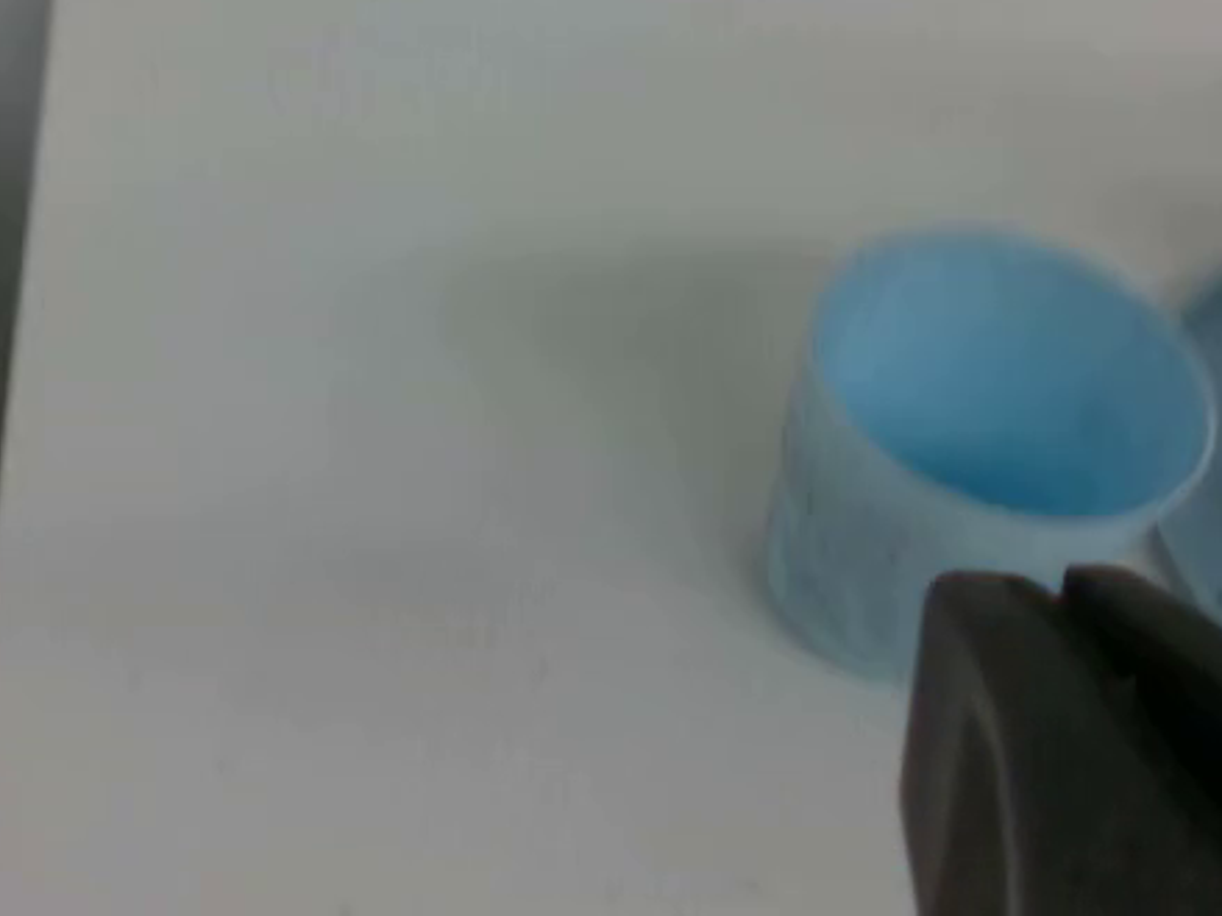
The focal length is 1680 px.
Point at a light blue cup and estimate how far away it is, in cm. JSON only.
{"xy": [986, 471], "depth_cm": 38.6}
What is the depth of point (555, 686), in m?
0.388
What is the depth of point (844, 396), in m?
0.384
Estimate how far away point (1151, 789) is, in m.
0.083
